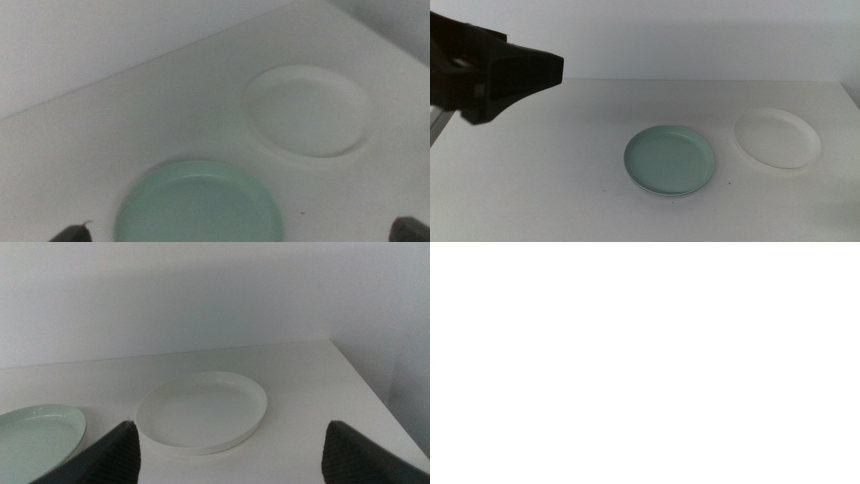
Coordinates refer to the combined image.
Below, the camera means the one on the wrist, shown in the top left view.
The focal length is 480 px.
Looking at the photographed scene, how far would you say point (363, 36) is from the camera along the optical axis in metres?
0.820

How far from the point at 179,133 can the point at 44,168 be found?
0.175 meters

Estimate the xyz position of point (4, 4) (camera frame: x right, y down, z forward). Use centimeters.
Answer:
(-23.6, -13.1, 55.6)

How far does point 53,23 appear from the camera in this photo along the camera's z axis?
61.0 cm

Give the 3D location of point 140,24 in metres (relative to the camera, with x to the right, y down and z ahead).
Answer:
(-0.107, -0.138, 0.701)

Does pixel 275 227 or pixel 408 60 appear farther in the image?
pixel 408 60

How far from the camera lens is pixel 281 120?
0.670 metres

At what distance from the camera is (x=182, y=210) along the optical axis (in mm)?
563

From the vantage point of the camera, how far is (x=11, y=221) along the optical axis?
1.788ft

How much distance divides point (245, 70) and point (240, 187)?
22.4cm

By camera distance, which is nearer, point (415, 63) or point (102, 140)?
point (102, 140)

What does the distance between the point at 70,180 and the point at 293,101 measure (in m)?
0.326

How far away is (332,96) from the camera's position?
2.320 feet

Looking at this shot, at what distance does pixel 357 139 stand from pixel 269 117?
123mm

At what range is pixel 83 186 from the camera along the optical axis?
0.583m

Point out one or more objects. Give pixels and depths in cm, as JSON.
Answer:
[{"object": "mint green bowl", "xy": [200, 231], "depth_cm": 54.3}]

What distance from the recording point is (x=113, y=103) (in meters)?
0.682

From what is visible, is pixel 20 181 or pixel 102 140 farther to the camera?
pixel 102 140
